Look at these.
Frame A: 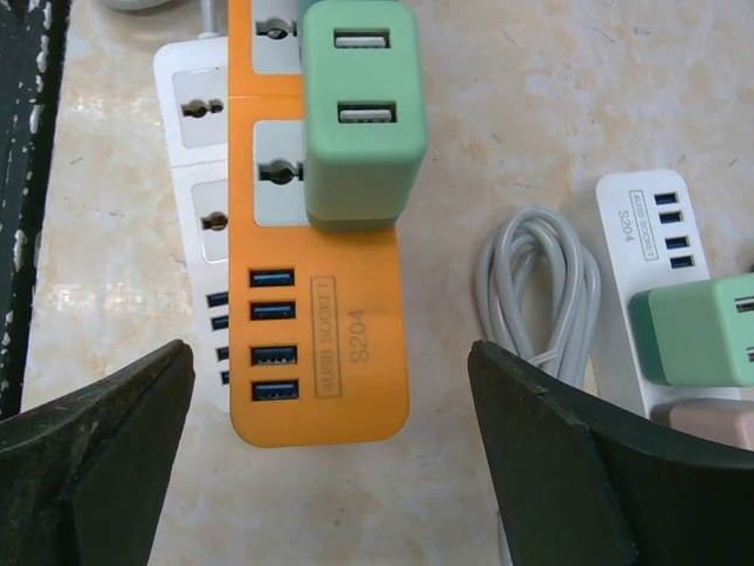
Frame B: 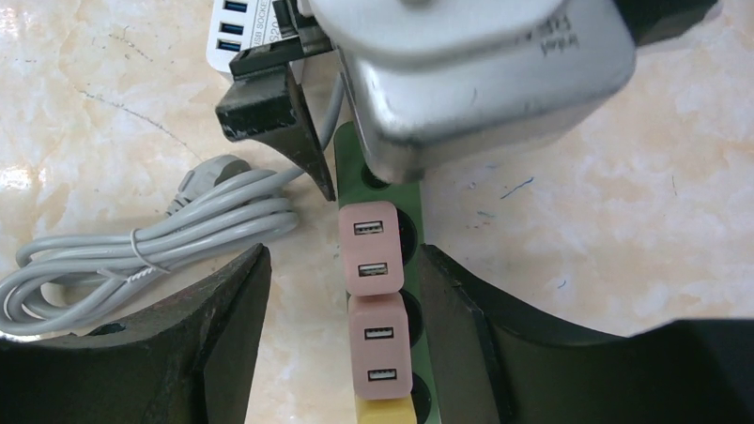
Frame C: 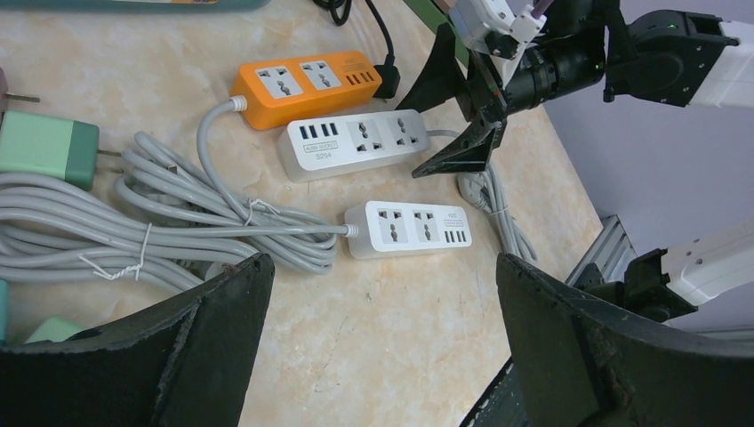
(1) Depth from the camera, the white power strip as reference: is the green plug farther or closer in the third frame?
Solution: closer
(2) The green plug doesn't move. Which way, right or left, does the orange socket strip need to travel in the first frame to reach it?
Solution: right
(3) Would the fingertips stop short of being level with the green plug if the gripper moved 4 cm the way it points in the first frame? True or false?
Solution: false
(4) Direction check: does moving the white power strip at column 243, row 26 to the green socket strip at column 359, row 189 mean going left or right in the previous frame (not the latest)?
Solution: right
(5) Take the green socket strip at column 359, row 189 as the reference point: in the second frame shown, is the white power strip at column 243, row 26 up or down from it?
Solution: up
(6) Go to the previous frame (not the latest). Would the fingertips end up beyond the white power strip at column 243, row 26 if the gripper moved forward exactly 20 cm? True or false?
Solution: true
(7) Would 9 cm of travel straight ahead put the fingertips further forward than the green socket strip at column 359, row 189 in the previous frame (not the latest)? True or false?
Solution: true
